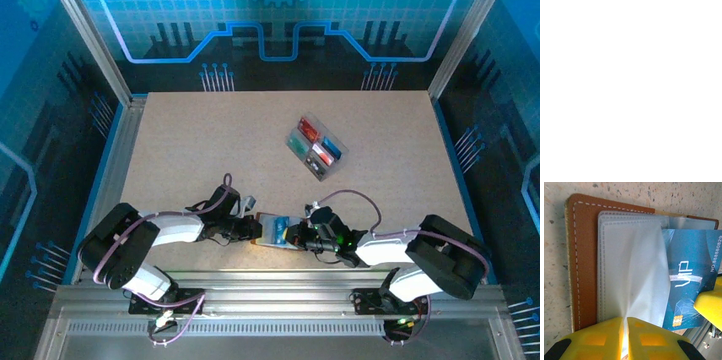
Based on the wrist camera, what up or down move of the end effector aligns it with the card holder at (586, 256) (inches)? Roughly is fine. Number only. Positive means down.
-2

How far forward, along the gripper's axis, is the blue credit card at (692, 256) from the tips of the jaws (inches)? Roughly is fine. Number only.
1

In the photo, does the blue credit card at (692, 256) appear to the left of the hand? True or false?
false

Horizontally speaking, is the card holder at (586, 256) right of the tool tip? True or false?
false

